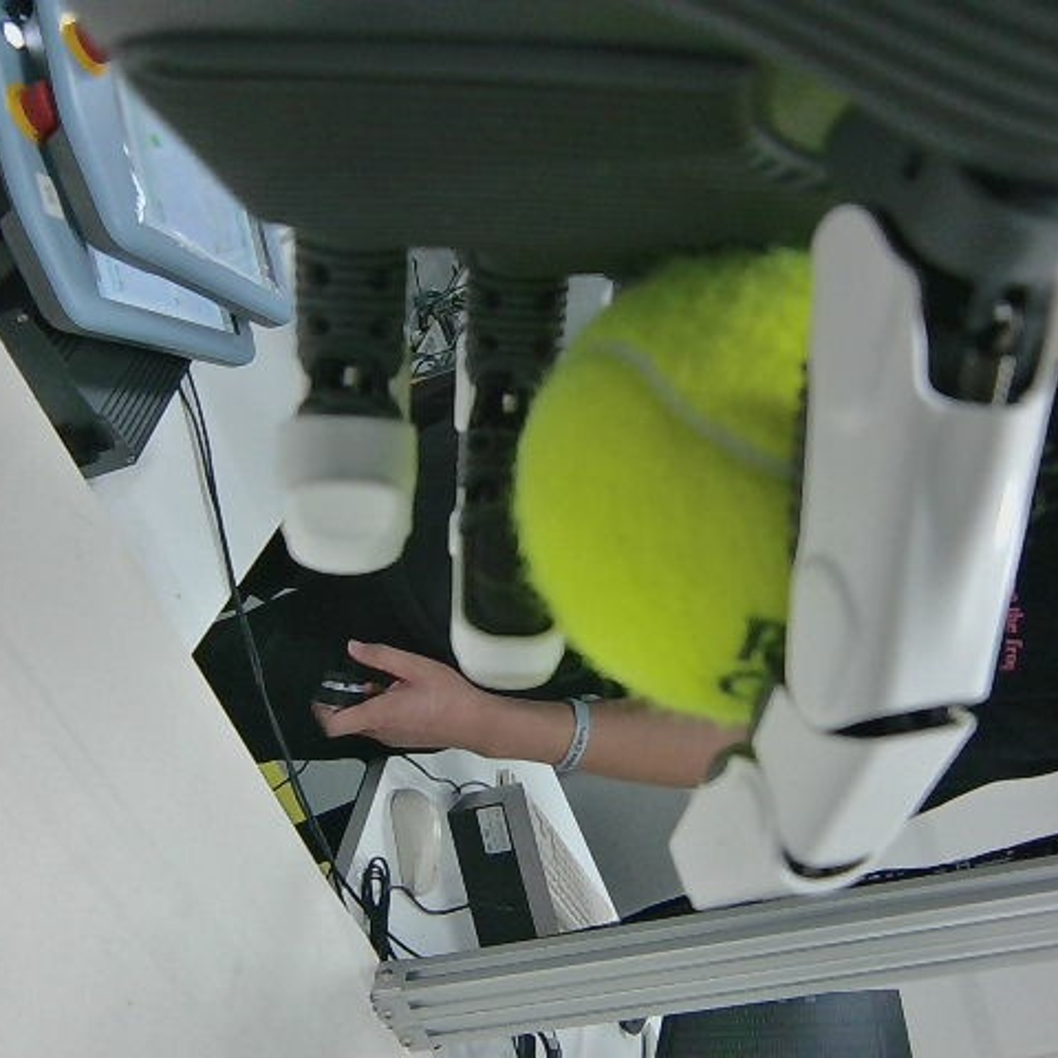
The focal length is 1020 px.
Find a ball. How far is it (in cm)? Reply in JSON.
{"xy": [657, 468], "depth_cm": 10.9}
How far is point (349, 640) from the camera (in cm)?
94.4
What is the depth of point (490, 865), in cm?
108.2
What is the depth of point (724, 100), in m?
0.08
